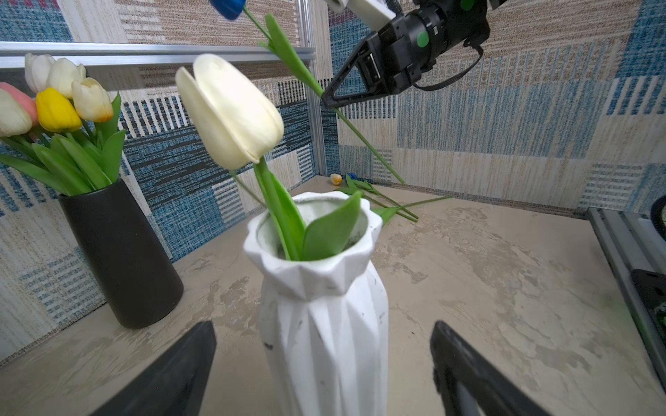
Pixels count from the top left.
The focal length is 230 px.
Prompt: Measuring horizontal pixel position from the image's left edge, is the white vase at (324, 301) nearer to that edge than the black vase at (139, 282)?
Response: no

Prompt: Would the black vase at (139, 282) have to move rightward in the picture to reach its centre?
Response: yes

Prompt: Would the white vase at (324, 301) need a longer hook than the black vase at (139, 282) to pull it in to the camera?
Response: no

Prompt: In the OpenGL convention, where the camera looks down the negative z axis, which object has the more negative z value, the white vase at (324, 301) or the black vase at (139, 282)?
Response: the black vase

